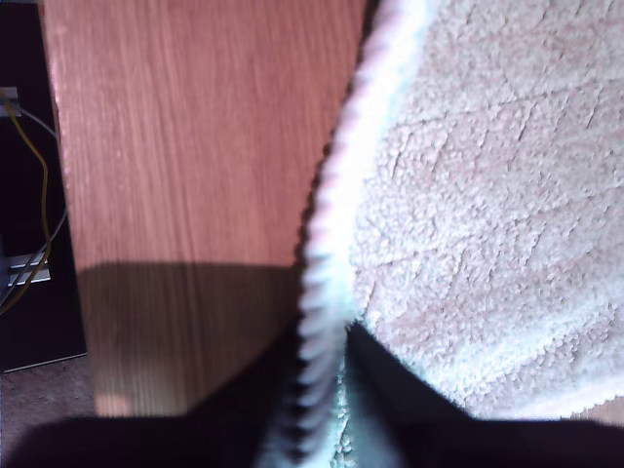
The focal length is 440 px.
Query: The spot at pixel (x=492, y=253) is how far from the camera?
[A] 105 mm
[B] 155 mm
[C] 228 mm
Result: B
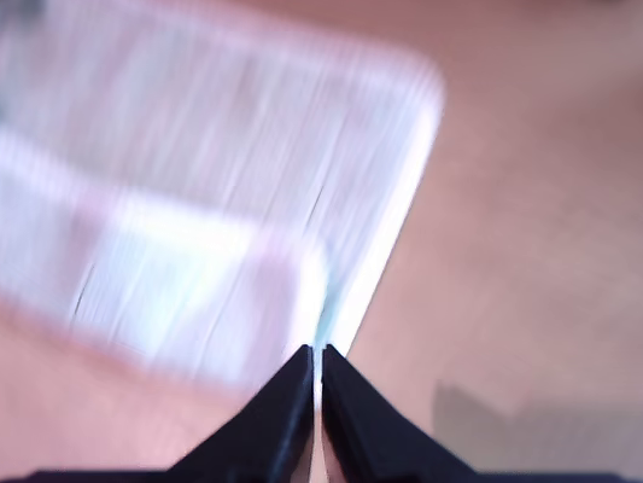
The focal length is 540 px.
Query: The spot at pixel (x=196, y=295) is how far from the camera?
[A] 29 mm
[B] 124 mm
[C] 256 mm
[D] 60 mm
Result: C
